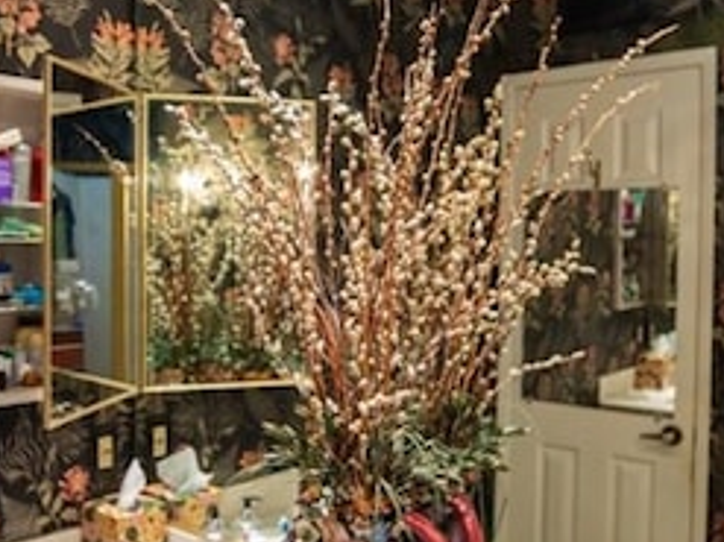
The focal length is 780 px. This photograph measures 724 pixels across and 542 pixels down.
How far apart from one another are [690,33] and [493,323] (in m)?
0.49

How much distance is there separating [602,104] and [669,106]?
0.30ft

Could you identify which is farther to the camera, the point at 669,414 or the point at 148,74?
the point at 148,74

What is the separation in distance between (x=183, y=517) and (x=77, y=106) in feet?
3.00

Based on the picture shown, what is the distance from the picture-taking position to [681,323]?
119 cm

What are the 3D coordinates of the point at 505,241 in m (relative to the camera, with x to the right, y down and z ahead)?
(0.20, -0.04, 1.22)

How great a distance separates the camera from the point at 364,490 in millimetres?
1175

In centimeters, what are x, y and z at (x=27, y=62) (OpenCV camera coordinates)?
(-70, -43, 152)

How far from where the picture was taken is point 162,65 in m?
1.76

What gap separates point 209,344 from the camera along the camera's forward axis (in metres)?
1.65

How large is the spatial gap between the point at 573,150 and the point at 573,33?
184 millimetres

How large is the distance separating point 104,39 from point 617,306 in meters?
1.19

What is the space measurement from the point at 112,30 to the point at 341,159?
2.00 feet

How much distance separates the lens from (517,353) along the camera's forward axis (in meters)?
1.31

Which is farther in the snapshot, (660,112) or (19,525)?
(19,525)

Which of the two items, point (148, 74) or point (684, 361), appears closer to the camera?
point (684, 361)

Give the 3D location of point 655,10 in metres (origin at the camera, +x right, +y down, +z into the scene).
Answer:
(0.41, -0.38, 1.21)

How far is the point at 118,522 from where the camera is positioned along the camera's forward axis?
158 cm

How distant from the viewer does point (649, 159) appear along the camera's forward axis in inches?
47.6

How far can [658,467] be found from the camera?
122 cm

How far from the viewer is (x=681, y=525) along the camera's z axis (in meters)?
1.20
